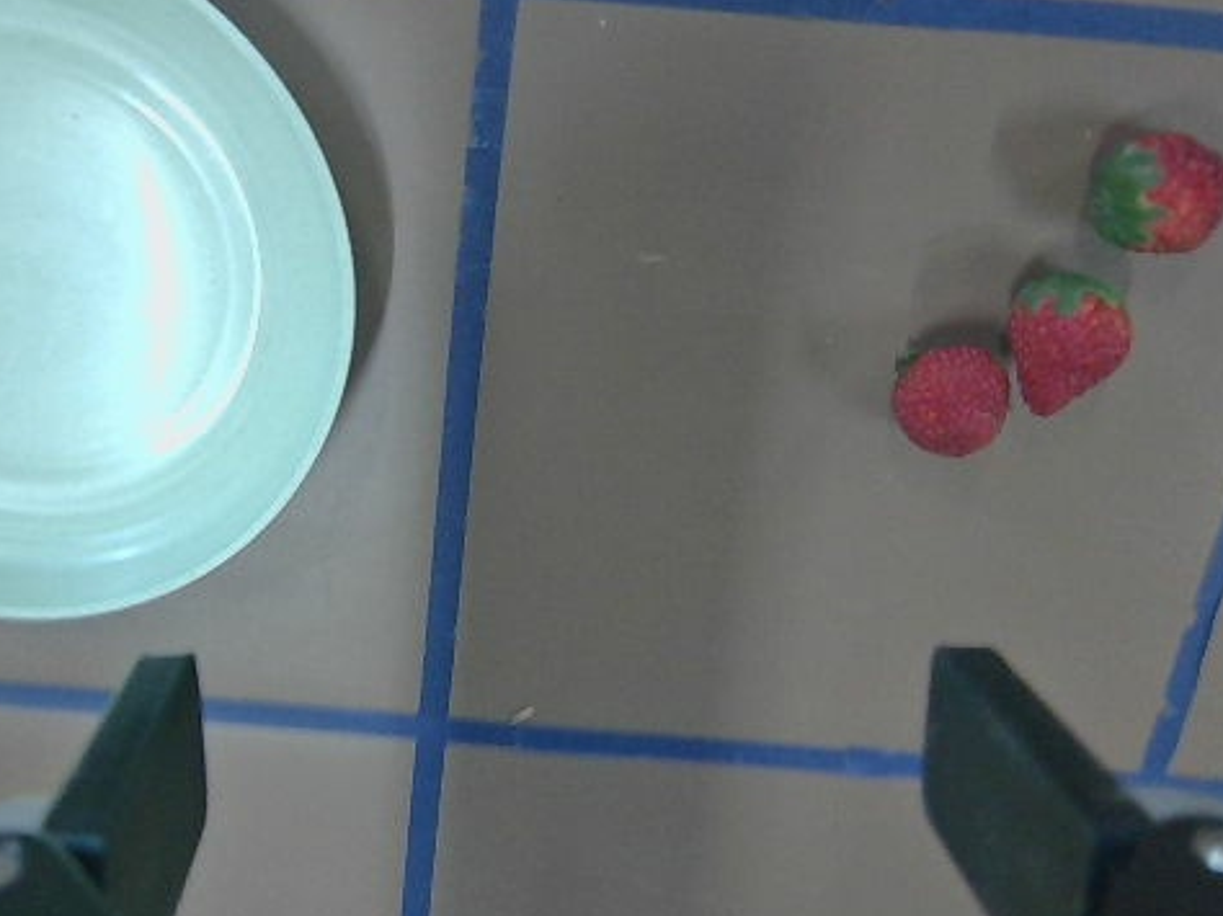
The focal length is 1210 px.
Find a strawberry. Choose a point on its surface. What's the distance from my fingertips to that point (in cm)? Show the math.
Where the fingertips would meet: pixel (561, 681), depth ≈ 15.9 cm
Strawberry: pixel (1162, 187), depth ≈ 30.5 cm
Forward = object depth − fingertip depth = 30.5 − 15.9 = 14.6 cm
Right of the fingertips ≈ 16.3 cm
Down from the fingertips ≈ -9.0 cm
Total distance = √(forward² + right² + down²) = √(14.6² + 16.3² + (-9.0)²) = 23.7 cm
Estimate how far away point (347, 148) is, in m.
0.334
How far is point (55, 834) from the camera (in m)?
0.108
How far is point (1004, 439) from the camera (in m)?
0.359
